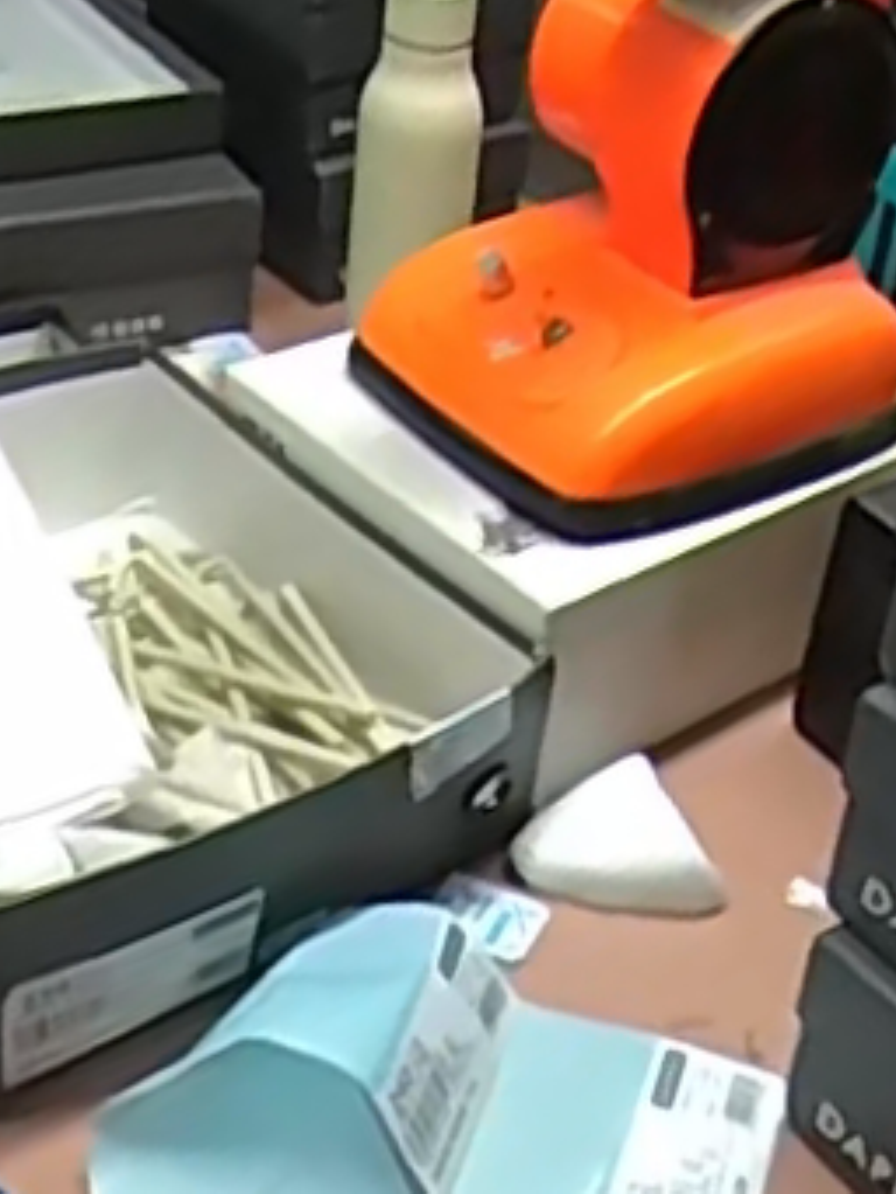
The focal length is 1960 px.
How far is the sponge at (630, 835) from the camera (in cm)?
79.0
